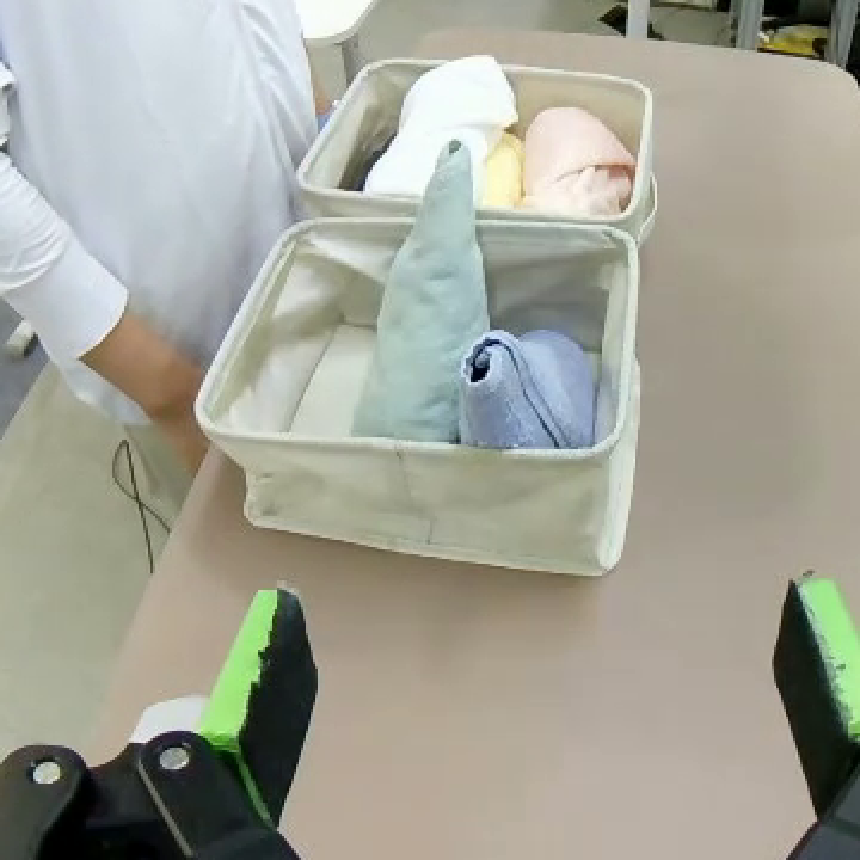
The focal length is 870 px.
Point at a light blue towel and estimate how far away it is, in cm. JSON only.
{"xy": [433, 316], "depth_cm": 58.1}
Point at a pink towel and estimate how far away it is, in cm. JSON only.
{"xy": [581, 170], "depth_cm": 75.3}
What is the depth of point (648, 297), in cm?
77.9
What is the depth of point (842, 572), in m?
0.59
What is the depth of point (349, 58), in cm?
146.6
